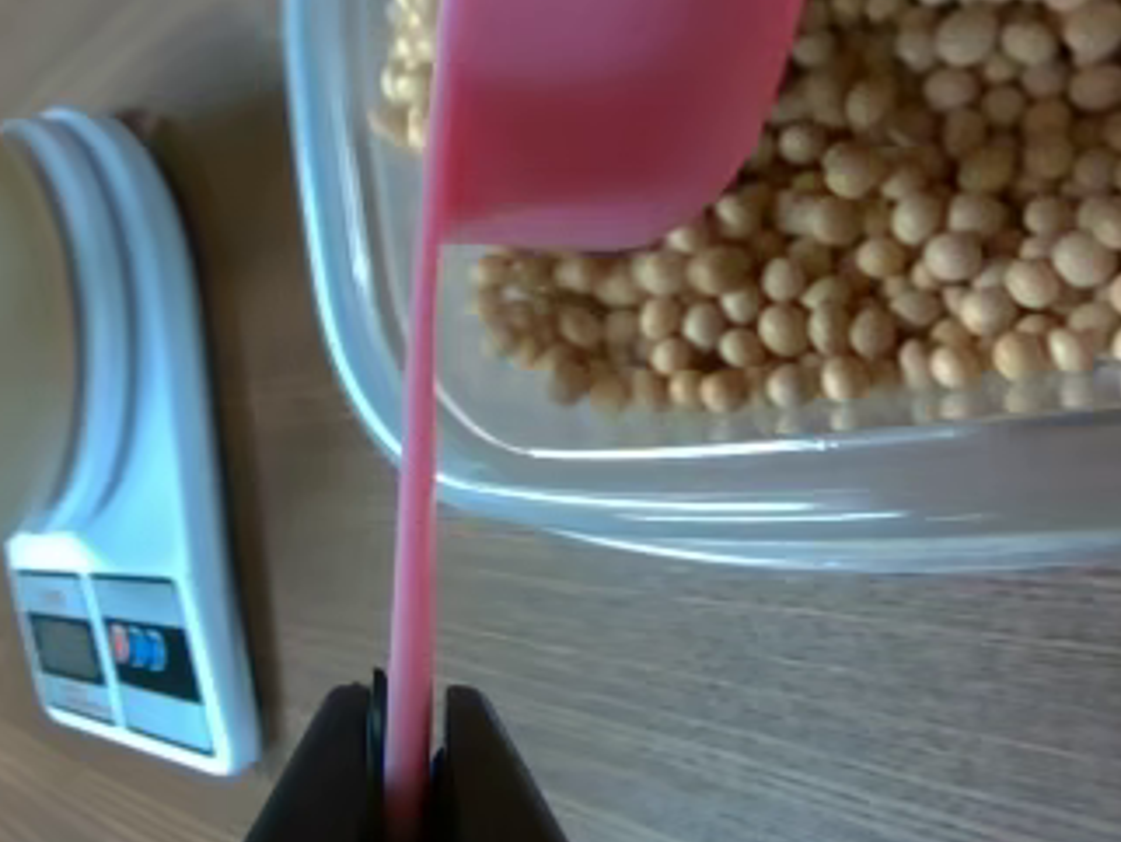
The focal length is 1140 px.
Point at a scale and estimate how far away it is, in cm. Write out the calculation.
Location: (116, 557)
Opposite edges: (58, 111), (147, 752)
Span in pixels = √((147 - 58)² + (752 - 111)²) = 647 px
Actual span ≈ 21.2 cm
Depth = focal length × actual span / span in pixels = 1140 × 21.2 / 647 = 37.4 cm
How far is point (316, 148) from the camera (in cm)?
17.6
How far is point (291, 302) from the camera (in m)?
0.318
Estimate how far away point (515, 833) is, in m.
0.068
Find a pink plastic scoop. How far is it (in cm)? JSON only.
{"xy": [637, 36], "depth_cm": 11.1}
